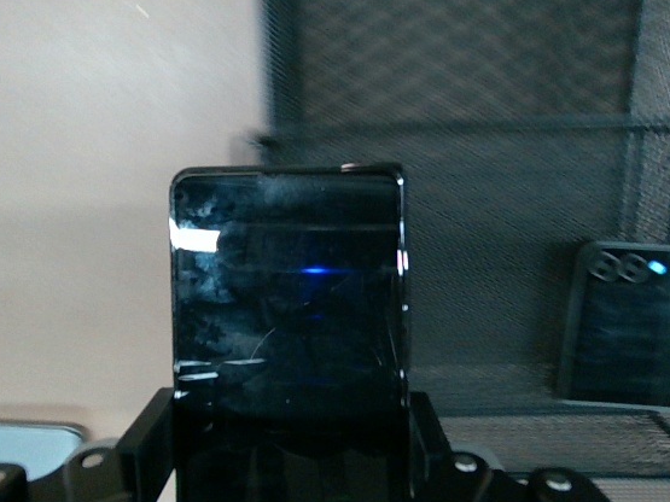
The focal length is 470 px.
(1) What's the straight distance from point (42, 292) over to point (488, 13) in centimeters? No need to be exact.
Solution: 40 cm
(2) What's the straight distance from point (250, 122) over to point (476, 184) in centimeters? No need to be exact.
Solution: 17 cm
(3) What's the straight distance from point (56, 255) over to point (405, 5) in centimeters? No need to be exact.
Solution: 33 cm
